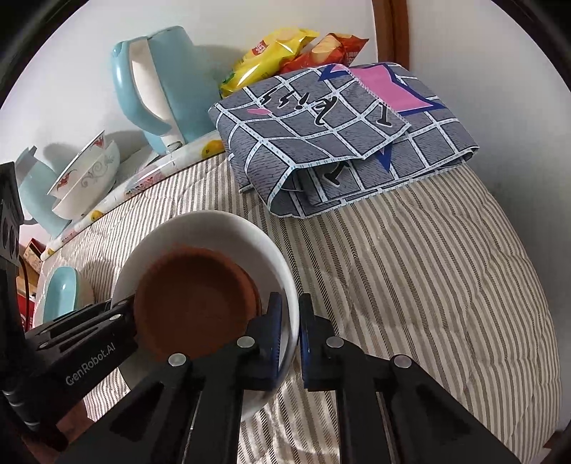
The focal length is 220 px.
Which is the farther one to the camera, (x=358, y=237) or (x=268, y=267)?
(x=358, y=237)

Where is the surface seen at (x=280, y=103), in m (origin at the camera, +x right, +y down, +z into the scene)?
(-0.010, -0.151, 0.203)

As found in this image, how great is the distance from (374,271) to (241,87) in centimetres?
31.0

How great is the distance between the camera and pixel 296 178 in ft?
0.622

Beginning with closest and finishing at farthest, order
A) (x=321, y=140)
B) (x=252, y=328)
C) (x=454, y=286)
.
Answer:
(x=252, y=328)
(x=454, y=286)
(x=321, y=140)

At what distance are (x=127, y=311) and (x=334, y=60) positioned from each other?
0.317m

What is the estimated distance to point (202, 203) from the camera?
0.226 metres

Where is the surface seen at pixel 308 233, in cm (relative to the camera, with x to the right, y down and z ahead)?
(1.5, -0.8, 18.0)

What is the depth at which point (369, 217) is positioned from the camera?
0.177m

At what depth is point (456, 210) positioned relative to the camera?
0.540 ft

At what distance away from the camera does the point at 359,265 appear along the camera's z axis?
0.523 ft

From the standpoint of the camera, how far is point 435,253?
150mm

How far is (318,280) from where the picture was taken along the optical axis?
0.160 metres

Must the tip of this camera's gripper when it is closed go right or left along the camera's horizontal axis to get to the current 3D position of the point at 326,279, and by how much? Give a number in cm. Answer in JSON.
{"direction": "right", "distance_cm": 2.5}

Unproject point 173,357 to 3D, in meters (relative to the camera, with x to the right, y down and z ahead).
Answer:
(-0.042, 0.041, 0.065)

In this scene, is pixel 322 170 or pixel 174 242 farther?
pixel 322 170

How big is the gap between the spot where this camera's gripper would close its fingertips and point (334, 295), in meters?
0.038

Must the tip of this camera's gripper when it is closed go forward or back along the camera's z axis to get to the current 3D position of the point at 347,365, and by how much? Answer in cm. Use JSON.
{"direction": "back", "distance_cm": 6.4}

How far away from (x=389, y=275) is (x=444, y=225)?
0.075 metres

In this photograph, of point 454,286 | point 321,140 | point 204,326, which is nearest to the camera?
point 204,326

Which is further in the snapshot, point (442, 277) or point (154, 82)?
point (154, 82)

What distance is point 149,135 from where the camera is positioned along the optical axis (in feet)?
0.845

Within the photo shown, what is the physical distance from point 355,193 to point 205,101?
9.85 inches

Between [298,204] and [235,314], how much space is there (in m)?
0.111

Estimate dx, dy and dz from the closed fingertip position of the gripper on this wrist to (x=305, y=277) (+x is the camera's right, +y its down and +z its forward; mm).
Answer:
(10, -11, 33)

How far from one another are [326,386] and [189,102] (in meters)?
0.335

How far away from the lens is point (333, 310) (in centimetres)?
14.6
